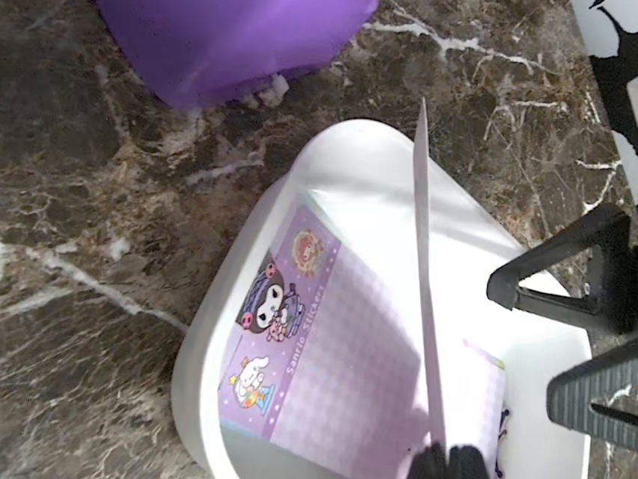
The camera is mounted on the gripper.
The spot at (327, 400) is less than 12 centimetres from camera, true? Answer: Nope
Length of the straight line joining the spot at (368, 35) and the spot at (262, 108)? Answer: 10.6 centimetres
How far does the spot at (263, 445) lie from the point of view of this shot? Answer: 24.9 centimetres
